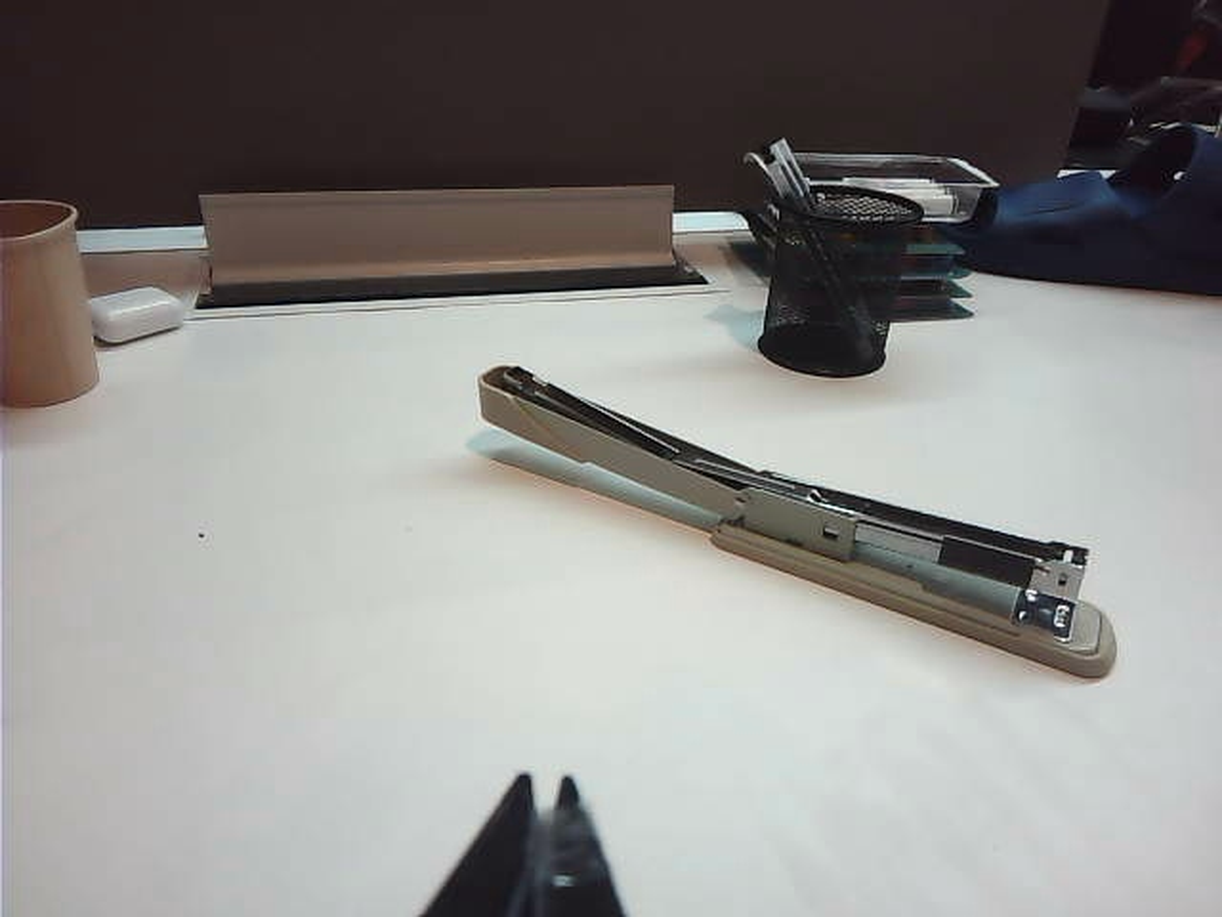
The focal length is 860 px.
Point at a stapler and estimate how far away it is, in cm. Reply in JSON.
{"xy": [800, 526], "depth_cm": 36.7}
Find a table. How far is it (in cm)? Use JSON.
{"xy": [289, 631], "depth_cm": 32.7}
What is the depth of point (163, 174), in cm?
65.1
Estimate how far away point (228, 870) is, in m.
0.244
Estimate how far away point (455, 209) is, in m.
0.678
